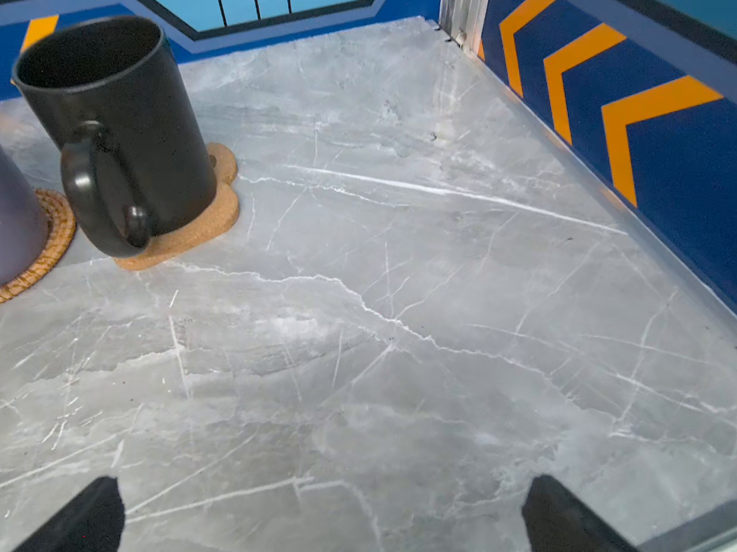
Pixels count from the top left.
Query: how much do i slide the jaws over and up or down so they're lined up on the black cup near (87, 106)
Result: left 11.6 centimetres / up 6.6 centimetres
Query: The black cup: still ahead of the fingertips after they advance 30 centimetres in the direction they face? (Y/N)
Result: N
